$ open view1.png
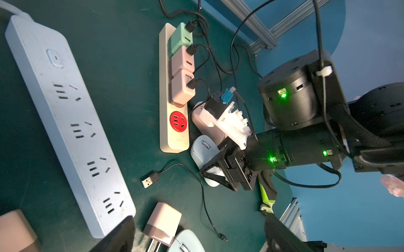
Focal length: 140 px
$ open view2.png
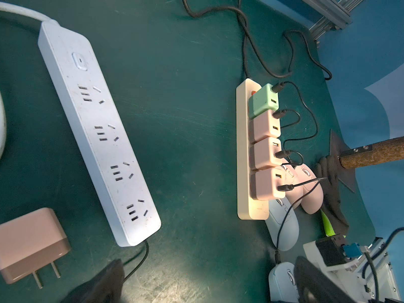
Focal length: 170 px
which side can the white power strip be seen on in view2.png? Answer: left
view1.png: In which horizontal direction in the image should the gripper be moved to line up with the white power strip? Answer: left
